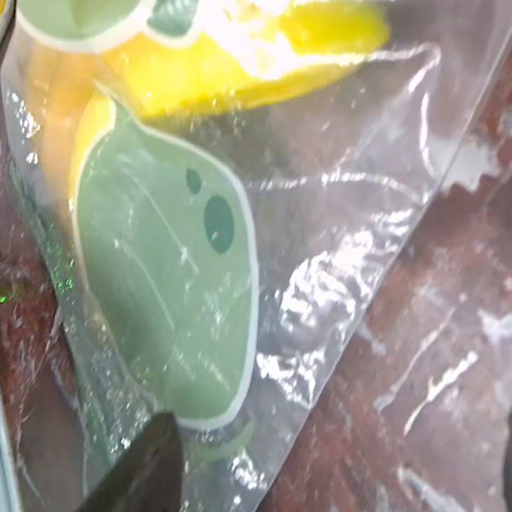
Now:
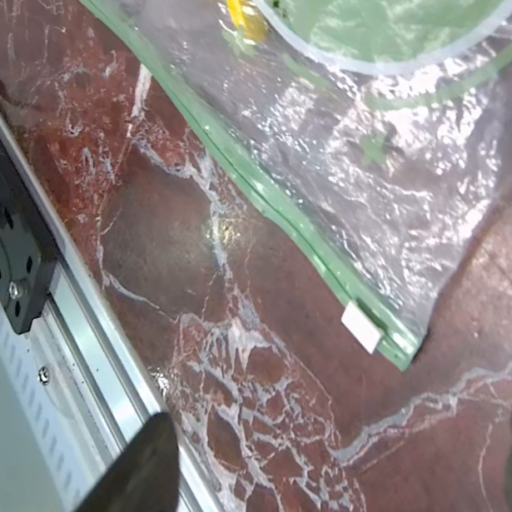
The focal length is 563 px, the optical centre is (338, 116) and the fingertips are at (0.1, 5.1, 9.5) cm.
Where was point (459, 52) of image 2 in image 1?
[208, 426]
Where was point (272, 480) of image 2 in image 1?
out of view
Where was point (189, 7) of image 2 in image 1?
[76, 296]
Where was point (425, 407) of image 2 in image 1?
out of view
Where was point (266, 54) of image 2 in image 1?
[113, 358]
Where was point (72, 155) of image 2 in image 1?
[13, 341]
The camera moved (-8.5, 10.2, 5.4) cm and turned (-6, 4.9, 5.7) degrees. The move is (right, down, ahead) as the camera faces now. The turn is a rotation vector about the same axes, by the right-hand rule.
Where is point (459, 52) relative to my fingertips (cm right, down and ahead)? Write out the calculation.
Same point in image 1: (208, 426)
Lens distortion: small, but non-square pixels can throw off triangulation
Depth: about 15.0 cm
Right of the camera = (x - centre x) * depth / focal length = (459 - 338) * 15.0 / 563 = 3.2 cm
Down from the camera = (y - centre y) * depth / focal length = (52 - 116) * 15.0 / 563 = -1.7 cm
Offset = (right, down, depth) - fingertips = (3.2, -1.7, 15.0) - (0.1, 5.1, 9.5) = (3.1, -6.8, 5.5) cm
Is that point where the fingertips would close? no
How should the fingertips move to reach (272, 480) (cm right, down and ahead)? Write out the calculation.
Same point in image 1: out of view, so can't triangulate
Depth: about 21.6 cm
Right of the camera: about -2.5 cm
Down from the camera: about 13.1 cm
Offset = (right, down, depth) - fingertips = (-2.5, 13.1, 21.6) - (0.1, 5.1, 9.5) = (-2.6, 8.0, 12.1) cm
Is that point where the fingertips would close? no
